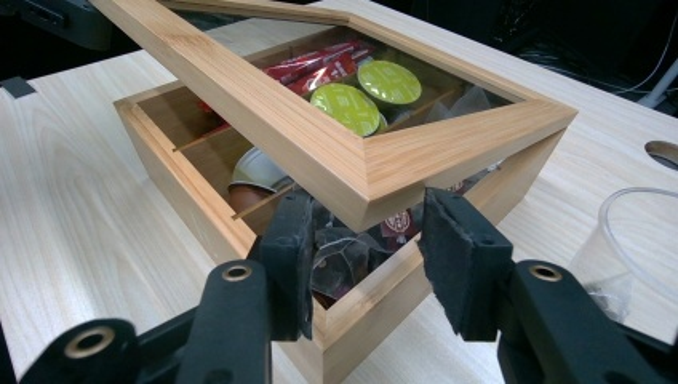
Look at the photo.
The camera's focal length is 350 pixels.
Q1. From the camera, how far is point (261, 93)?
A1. 0.132 m.

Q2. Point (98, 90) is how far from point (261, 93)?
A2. 0.360 m.

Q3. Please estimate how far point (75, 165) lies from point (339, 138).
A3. 0.303 m.

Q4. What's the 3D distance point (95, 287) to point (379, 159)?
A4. 0.222 m.

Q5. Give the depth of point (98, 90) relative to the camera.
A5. 0.388 m.

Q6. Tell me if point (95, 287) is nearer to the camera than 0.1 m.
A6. No.

